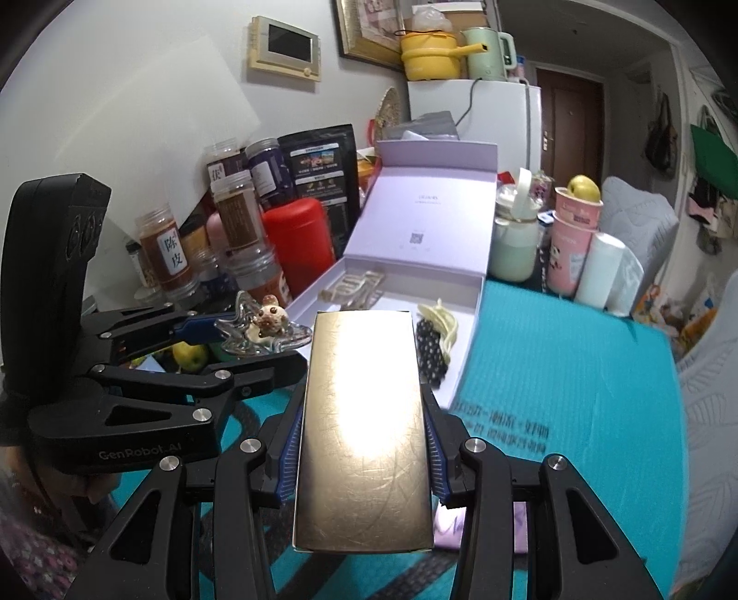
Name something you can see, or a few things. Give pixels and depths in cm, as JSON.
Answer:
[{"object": "teal bench", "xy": [568, 379], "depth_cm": 27.1}, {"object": "gold box", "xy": [365, 429], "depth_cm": 9.2}]

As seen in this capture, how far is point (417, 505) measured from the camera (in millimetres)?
74

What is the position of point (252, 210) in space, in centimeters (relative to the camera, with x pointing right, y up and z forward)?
(-14.9, 14.1, 34.5)

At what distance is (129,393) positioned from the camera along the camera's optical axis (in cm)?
8.5

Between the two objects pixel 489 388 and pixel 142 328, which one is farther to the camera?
pixel 489 388

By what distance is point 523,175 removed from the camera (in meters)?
0.346

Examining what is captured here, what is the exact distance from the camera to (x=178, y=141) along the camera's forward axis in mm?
309

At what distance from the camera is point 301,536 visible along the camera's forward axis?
0.068m

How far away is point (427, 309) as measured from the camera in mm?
377

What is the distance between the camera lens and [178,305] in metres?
0.350

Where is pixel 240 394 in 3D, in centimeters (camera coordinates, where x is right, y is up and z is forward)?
(-5.4, -3.5, 11.4)

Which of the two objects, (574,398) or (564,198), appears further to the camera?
(564,198)

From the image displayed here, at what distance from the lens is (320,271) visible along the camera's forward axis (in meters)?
0.436

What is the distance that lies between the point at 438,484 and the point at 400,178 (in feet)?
1.665

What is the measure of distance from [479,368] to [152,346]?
0.318m

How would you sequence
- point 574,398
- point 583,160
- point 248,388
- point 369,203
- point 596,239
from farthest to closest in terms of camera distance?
point 583,160 > point 369,203 > point 596,239 > point 574,398 > point 248,388

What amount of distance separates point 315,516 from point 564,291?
507 millimetres

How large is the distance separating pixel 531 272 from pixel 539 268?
0.078 meters
